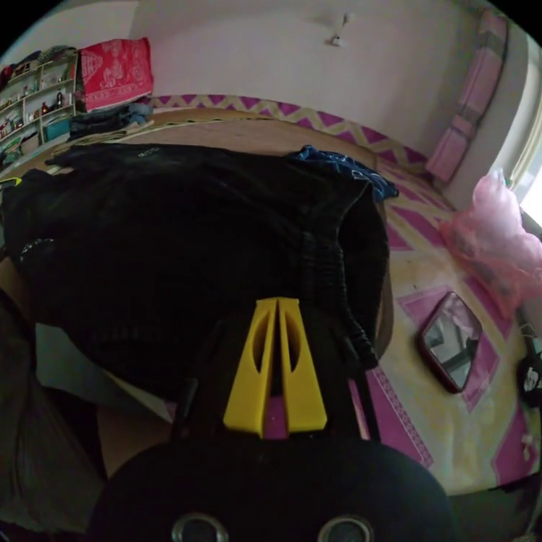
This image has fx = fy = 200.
sensor-to-point [438, 163] distance	143.8 centimeters
point [448, 239] depth estimate	56.7 centimeters
point [353, 168] or point [216, 128] farther away	point [216, 128]
point [377, 178] camera range	67.1 centimeters
direct distance point [426, 221]–point [377, 178]	25.7 centimeters
shallower of point [426, 221] and point [409, 410]	point [409, 410]
straight-line distance point [448, 239] to point [216, 128]	127.0 centimeters
